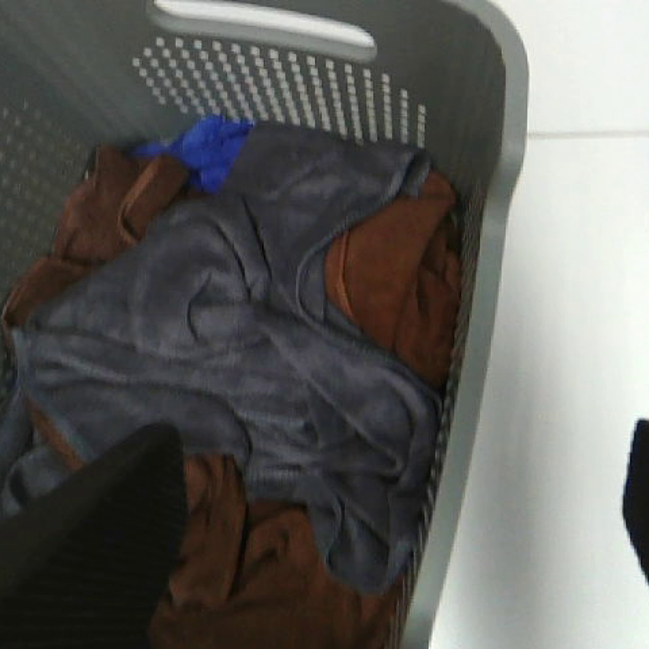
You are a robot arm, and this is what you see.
The side of the gripper that the grey perforated basket at pixel 75,75 is on is the left.
Looking down the gripper's axis, the fingertips are behind the grey perforated basket at pixel 75,75 by 28.7 centimeters.
The tool-frame vertical offset from the gripper line to the grey perforated basket at pixel 75,75 comes out to 5.4 centimeters up.
